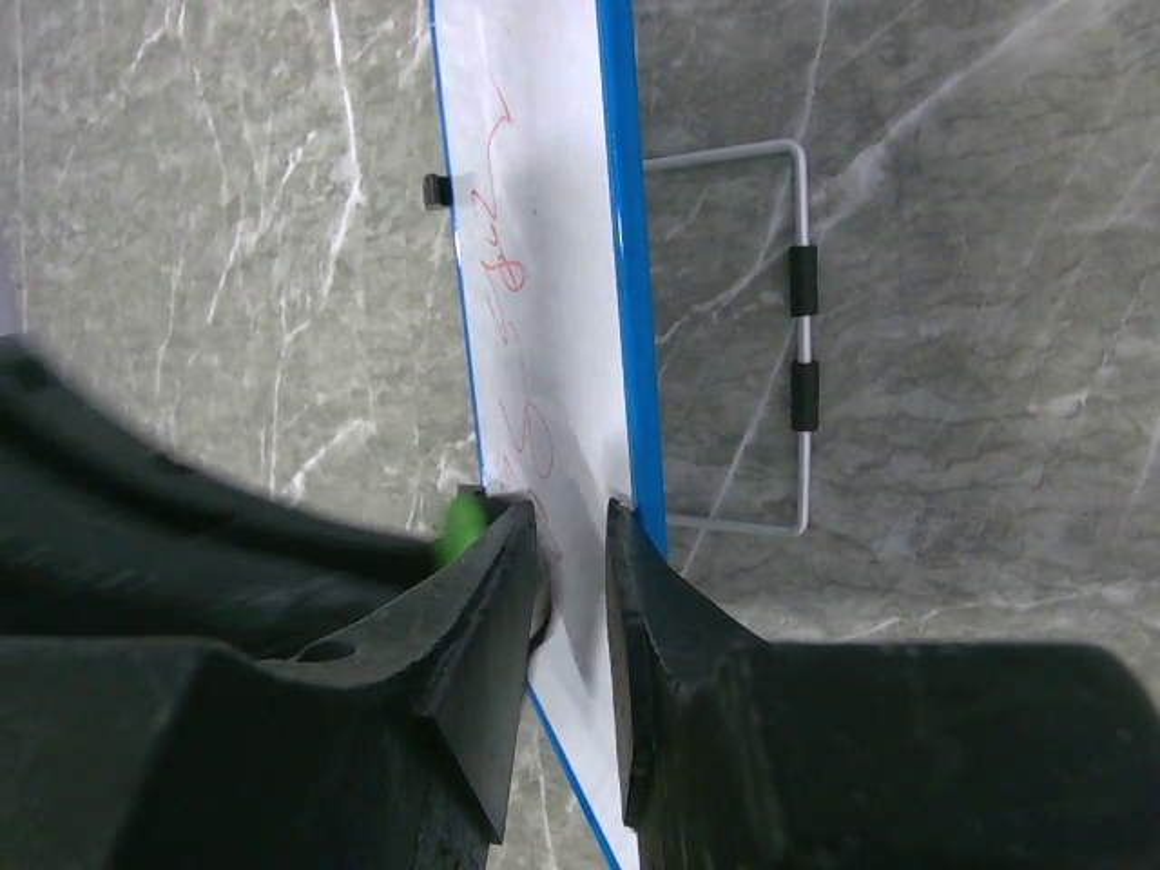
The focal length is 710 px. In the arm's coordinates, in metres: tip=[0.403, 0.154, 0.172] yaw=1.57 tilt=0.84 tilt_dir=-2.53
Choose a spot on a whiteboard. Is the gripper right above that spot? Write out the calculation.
Whiteboard: pixel (542, 256)
Going straight down, the gripper lands at: (615, 497)
Offset right in the image ~ -0.035 m
Offset up in the image ~ 0.055 m
Image right, in the arm's axes = (cos(yaw), sin(yaw)) = (cos(1.57), sin(1.57)) = (0.001, 1.000)
Image up, in the arm's axes = (-sin(yaw), cos(yaw)) = (-1.000, 0.001)
Move = offset right * image right + offset up * image up = -0.035 * (0.001, 1.000) + 0.055 * (-1.000, 0.001) = (-0.055, -0.035) m
New position = tip + move = (0.403, 0.154) + (-0.055, -0.035) = (0.348, 0.119) m
Distance to move = sqrt((-0.055)**2 + (-0.035)**2) = 0.065 m
Lined up (within 0.02 m)? 0.065 >= 0.02, so no
